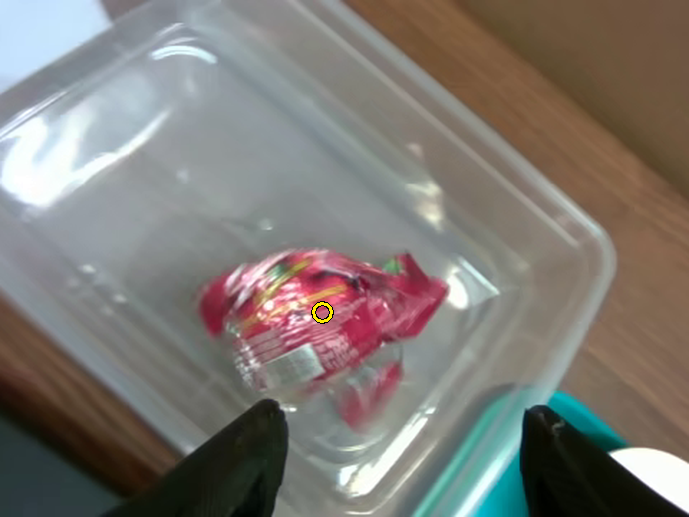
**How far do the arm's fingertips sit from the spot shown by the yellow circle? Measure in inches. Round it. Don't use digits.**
Six inches.

